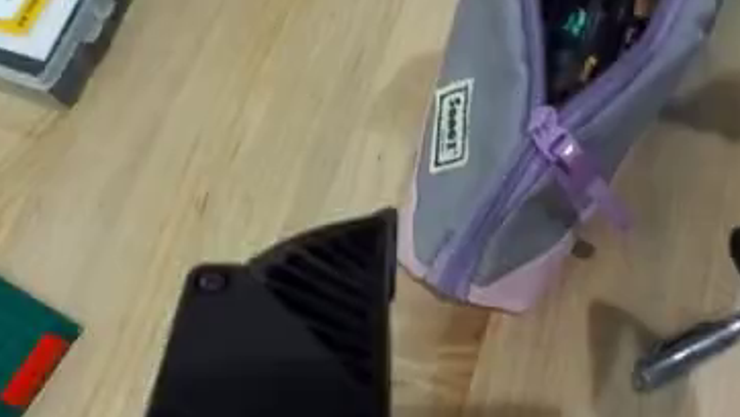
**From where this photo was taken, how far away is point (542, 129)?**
approximately 270 mm

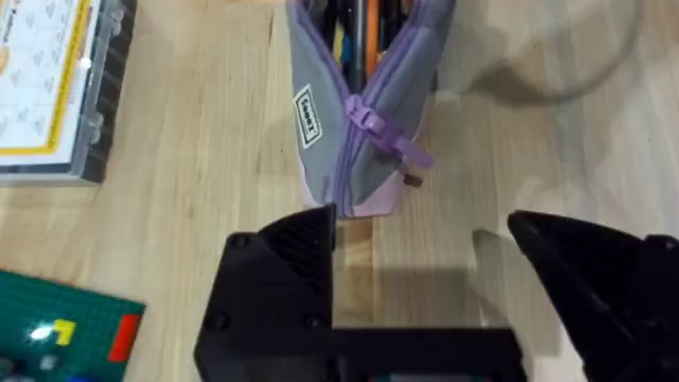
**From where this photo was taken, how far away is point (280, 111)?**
approximately 331 mm

